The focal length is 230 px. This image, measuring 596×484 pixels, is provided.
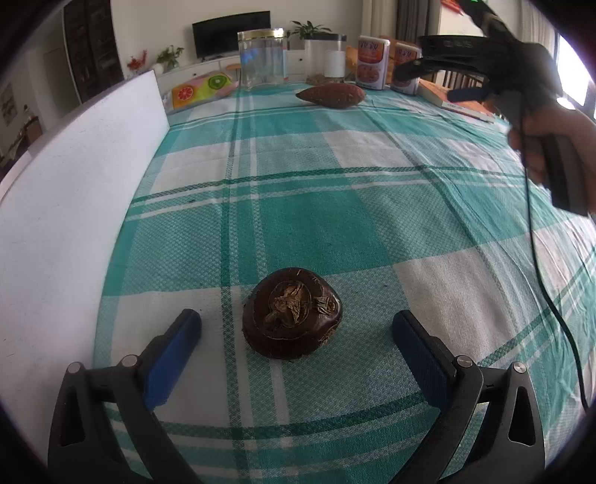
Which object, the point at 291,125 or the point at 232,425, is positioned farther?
the point at 291,125

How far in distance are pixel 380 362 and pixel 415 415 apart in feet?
0.119

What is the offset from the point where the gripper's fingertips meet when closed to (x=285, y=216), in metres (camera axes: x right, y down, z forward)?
(-0.006, -0.055, 0.025)

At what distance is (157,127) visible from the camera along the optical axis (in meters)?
0.228

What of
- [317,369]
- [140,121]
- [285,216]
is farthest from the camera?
[140,121]

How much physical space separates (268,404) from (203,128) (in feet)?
0.989

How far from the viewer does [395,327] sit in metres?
0.103

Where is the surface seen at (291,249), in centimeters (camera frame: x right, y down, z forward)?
(-0.2, 0.2, 13.9)

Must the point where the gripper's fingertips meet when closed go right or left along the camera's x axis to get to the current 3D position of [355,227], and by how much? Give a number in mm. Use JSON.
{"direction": "right", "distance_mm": 41}

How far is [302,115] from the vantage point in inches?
10.48

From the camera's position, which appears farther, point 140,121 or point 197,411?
point 140,121

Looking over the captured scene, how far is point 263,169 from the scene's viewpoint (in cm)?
19.0

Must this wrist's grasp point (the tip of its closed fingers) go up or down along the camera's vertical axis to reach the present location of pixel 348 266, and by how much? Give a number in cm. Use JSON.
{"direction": "up", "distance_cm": 2.3}

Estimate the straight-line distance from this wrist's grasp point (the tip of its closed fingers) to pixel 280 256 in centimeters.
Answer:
3.1

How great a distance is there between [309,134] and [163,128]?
0.199 meters

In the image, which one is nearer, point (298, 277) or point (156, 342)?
point (156, 342)

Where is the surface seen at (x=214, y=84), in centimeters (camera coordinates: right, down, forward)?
(-14.2, -28.7, 31.4)

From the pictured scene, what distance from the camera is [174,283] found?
0.410 feet

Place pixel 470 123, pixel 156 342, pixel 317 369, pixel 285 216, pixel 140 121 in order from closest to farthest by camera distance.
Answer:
pixel 156 342 → pixel 317 369 → pixel 285 216 → pixel 140 121 → pixel 470 123

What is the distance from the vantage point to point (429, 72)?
0.130 m

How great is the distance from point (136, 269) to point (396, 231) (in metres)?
0.179

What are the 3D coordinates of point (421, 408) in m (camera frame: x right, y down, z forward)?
(0.063, 0.080, 0.079)

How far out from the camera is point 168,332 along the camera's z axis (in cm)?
8.2

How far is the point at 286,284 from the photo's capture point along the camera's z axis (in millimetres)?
101

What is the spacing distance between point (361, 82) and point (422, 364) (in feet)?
1.619

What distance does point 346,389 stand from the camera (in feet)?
0.297

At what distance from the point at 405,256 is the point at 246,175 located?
5.45 inches
